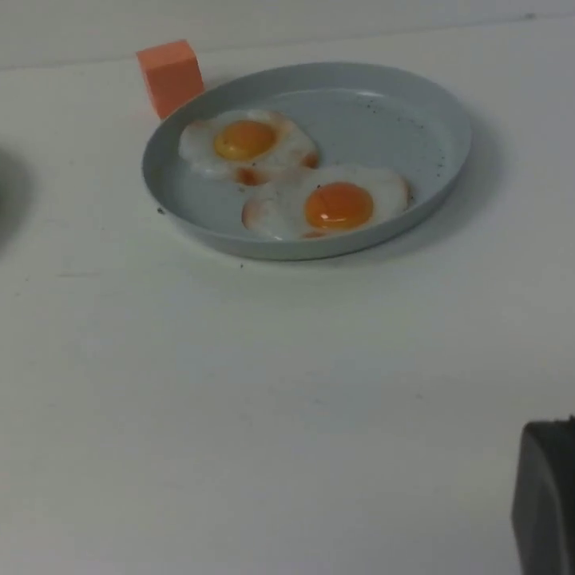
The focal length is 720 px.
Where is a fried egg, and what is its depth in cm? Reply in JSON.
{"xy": [243, 146], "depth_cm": 43.2}
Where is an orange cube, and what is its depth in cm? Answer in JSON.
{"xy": [168, 61], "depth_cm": 47.2}
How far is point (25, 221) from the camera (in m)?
0.424
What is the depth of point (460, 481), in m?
0.268
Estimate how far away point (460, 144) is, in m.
0.401
